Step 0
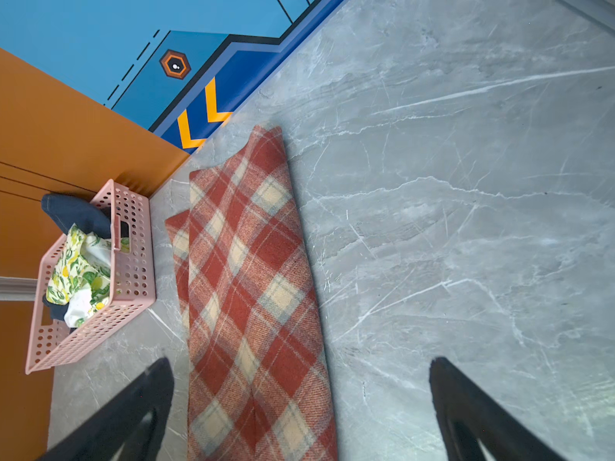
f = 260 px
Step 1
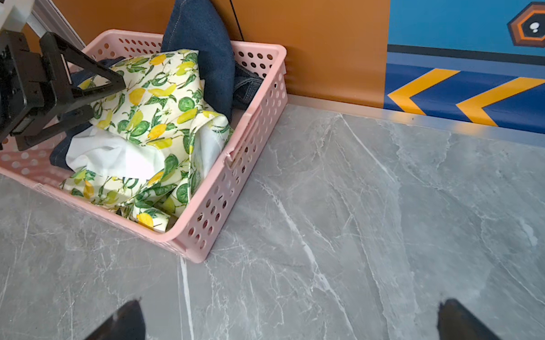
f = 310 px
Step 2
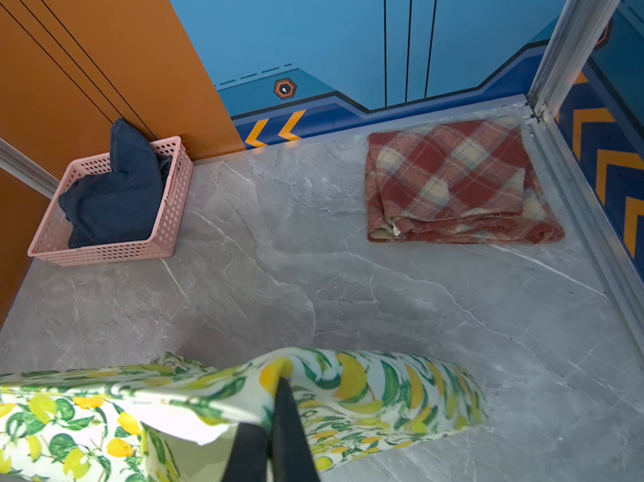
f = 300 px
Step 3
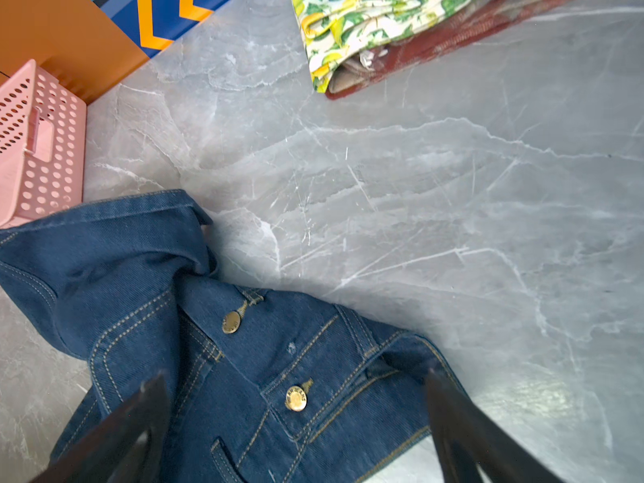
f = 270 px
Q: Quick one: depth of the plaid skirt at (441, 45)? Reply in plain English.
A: I'd estimate 0.246 meters.
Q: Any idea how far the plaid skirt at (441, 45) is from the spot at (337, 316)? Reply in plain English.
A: 0.237 meters or so.
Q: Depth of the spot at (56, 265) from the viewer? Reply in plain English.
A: It's about 0.219 meters away.
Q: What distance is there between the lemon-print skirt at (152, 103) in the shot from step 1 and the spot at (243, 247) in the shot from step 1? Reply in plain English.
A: 0.181 meters or so.
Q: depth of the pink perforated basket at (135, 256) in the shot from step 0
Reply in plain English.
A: Approximately 0.482 meters.
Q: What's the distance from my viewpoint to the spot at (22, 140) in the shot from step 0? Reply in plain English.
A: Somewhere near 0.425 meters.
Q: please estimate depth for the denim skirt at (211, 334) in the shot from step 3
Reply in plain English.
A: Its depth is about 0.233 meters.
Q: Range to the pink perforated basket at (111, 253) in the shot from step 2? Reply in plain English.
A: The depth is 0.564 meters.
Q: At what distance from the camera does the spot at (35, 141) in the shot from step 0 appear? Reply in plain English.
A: About 0.435 meters from the camera.
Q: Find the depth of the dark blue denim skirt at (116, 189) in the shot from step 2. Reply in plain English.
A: 0.627 meters from the camera.
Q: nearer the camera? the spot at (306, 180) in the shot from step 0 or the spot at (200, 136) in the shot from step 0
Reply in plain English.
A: The spot at (306, 180) in the shot from step 0 is in front.
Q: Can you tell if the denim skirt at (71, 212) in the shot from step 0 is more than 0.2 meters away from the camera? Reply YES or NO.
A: YES
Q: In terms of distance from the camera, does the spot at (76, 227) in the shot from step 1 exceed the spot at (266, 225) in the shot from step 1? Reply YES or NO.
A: YES
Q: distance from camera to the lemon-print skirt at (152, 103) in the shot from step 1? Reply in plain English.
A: I'd estimate 0.349 meters.
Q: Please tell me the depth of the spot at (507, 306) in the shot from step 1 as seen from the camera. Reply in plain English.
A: Roughly 0.251 meters.
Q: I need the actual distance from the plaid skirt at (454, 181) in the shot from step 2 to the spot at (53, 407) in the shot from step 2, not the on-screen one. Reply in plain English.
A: I'd say 0.545 meters.
